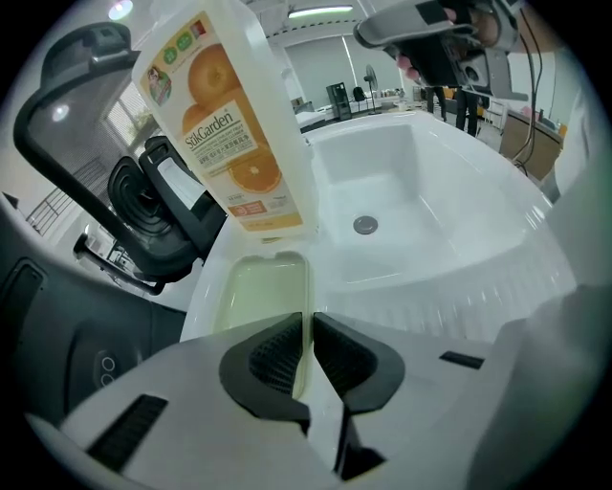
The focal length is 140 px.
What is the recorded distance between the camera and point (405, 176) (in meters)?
0.35

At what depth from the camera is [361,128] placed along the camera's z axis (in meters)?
0.32

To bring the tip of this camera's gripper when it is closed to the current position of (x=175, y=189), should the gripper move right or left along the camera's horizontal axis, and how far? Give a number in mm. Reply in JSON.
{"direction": "left", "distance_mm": 378}

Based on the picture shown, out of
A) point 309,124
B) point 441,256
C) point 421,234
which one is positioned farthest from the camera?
point 309,124

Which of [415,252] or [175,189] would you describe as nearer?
[415,252]

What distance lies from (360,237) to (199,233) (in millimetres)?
457

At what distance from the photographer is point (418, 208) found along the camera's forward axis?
1.036 ft

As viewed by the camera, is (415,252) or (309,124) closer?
(415,252)

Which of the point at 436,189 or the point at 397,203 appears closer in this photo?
the point at 436,189

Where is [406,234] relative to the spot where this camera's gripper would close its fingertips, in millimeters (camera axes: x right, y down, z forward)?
(225, -75, 186)

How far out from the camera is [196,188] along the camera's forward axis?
37.7cm

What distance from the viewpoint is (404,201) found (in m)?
0.34

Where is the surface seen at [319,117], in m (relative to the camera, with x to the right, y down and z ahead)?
(0.080, -0.746, 0.687)

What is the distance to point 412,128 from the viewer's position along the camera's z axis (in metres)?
0.27

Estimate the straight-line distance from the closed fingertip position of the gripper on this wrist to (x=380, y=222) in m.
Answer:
0.31

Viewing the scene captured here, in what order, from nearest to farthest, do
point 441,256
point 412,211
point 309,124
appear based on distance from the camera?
point 441,256 < point 412,211 < point 309,124

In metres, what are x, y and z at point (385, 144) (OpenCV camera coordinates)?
(0.223, -0.279, 0.329)

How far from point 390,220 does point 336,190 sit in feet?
0.64

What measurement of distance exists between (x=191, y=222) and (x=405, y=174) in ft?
2.11

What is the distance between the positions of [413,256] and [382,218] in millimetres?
123

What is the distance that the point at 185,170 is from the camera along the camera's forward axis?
344mm

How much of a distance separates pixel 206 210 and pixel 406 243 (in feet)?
1.89

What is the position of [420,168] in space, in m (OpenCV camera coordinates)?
(0.299, -0.197, 0.296)

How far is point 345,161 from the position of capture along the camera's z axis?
0.39m

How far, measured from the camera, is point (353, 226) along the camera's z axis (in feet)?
1.18

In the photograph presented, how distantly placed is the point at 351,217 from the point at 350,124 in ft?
0.91
